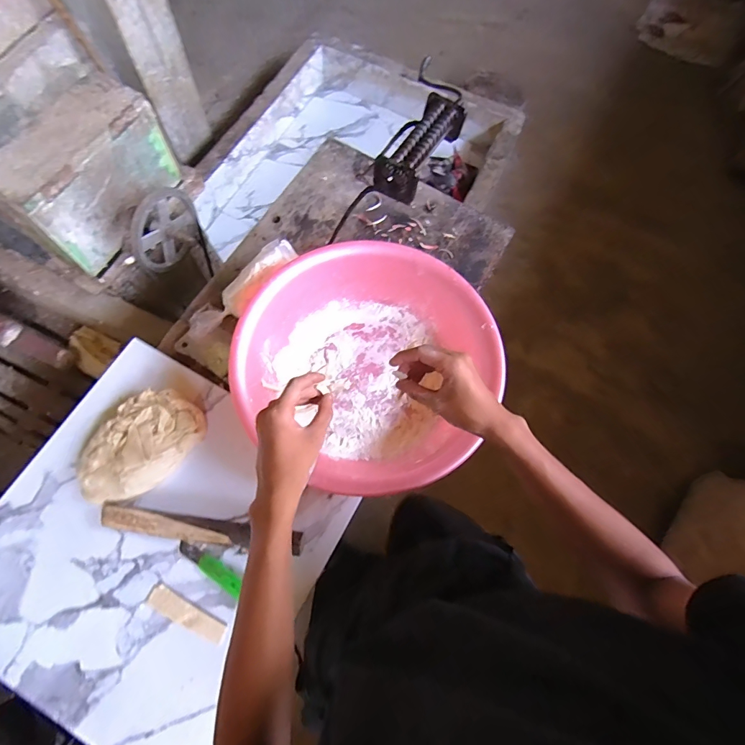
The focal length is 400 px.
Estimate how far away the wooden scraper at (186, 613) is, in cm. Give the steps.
Endpoints: (150, 592), (222, 638)
True size: about 12.3 cm
Size in the image = sqrt((222 - 150)^2 + (638 - 592)^2) = 85 px
Distance = focal length * true size / size in the image = 400 * 12.3 / 85 = 57.9 cm
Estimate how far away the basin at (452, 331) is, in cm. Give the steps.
Endpoints: (229, 368), (505, 368)
True size: about 46.6 cm
Size in the image = 505 - 229 = 276 px
Distance = focal length * true size / size in the image = 400 * 46.6 / 276 = 67.5 cm
